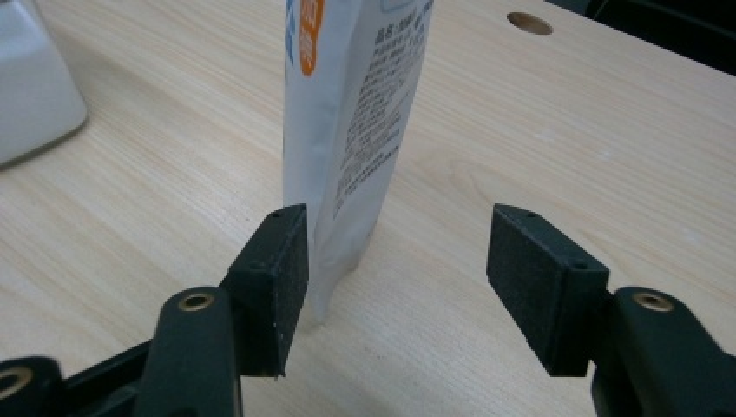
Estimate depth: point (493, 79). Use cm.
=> 30.1 centimetres
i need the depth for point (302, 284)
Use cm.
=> 9.1 centimetres
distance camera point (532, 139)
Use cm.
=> 25.7 centimetres
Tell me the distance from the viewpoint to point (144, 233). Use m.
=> 0.166 metres
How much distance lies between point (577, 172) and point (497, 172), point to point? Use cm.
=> 5.8 centimetres
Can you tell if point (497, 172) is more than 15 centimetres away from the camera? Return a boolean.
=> true
